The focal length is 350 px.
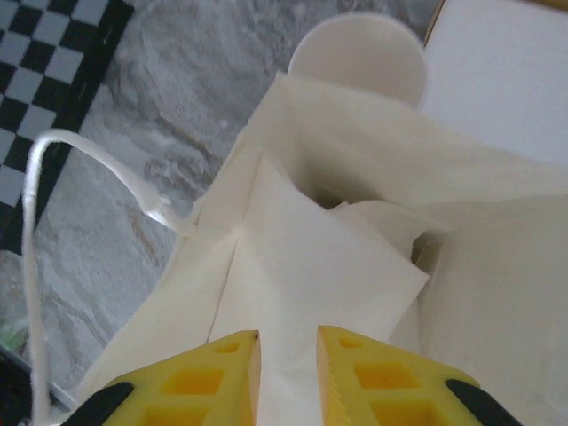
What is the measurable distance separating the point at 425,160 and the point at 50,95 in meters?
0.454

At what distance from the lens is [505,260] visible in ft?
0.471

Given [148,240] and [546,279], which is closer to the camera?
[546,279]

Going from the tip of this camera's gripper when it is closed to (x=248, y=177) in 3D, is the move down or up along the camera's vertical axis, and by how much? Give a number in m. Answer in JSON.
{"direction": "up", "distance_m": 0.051}

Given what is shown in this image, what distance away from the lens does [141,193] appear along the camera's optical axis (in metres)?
0.108

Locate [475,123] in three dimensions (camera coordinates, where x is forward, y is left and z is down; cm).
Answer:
(34.4, -19.0, -9.0)

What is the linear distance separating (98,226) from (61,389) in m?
0.191

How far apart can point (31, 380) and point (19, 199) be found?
0.693 ft

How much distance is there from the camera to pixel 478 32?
36.5cm

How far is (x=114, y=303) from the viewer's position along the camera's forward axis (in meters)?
0.403

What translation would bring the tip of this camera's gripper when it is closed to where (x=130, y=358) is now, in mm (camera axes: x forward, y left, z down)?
(35, 59, 19)

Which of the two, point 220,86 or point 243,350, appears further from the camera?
point 220,86

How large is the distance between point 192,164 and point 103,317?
207mm

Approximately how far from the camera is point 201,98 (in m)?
0.429

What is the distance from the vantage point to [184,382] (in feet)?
0.234

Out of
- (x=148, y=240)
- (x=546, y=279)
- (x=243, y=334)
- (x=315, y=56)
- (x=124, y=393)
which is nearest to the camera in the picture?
(x=124, y=393)

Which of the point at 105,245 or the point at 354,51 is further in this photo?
the point at 105,245

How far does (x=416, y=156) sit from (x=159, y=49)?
16.78 inches

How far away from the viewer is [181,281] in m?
0.135

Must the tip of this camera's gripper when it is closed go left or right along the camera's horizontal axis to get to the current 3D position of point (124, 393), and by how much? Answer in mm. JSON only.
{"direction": "left", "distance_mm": 29}

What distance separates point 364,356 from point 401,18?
44.2 cm

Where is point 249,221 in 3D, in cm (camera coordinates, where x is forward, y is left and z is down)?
(16.8, 1.7, 0.4)

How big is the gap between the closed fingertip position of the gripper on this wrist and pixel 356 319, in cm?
8.3

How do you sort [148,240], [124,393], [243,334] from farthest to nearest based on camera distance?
[148,240] > [243,334] > [124,393]

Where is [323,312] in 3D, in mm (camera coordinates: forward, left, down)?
(166, -18, 48)

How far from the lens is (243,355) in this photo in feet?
0.244

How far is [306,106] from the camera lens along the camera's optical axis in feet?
0.427
